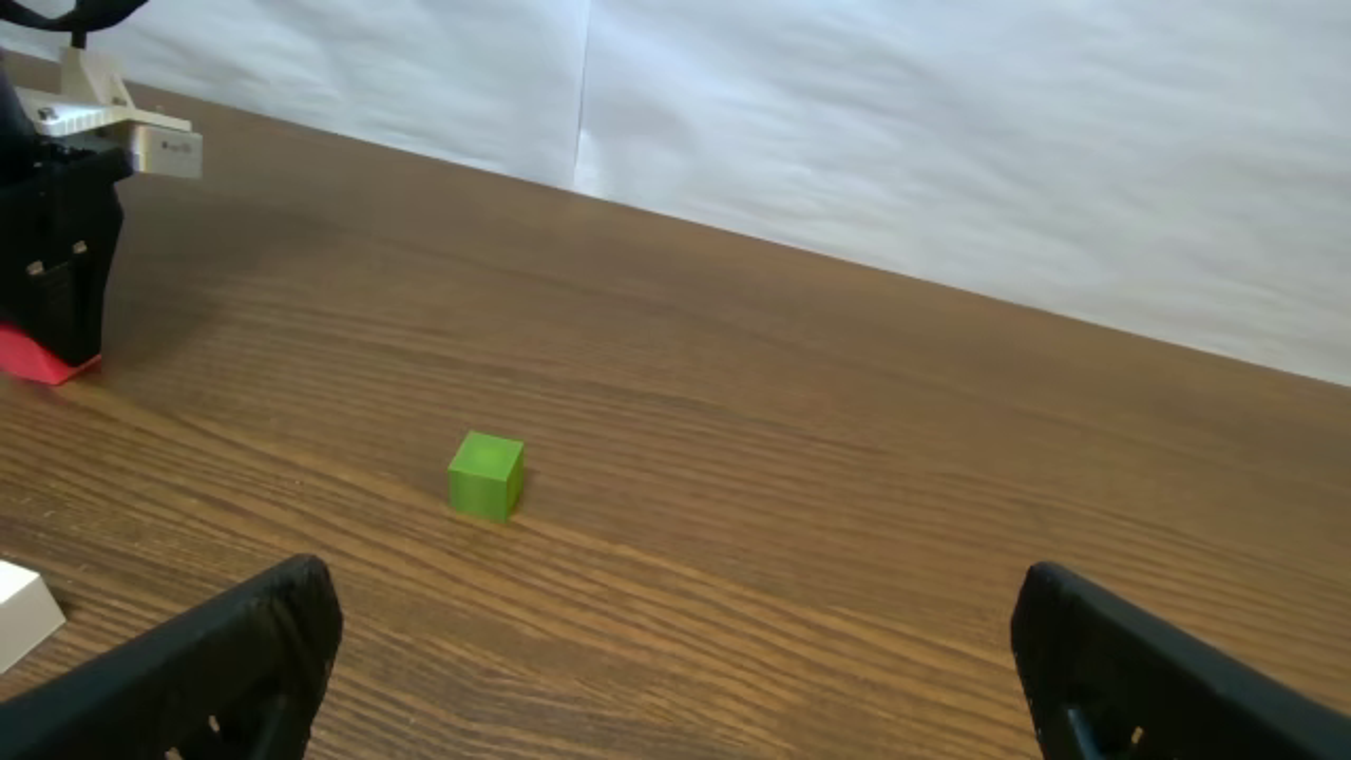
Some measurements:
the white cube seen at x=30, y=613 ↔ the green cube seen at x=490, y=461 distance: 16.1 cm
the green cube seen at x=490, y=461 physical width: 3.1 cm
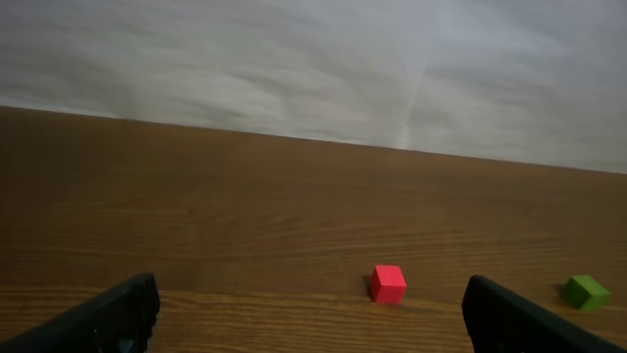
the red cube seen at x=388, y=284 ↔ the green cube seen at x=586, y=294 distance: 22.8 cm
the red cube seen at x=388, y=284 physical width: 3.4 cm
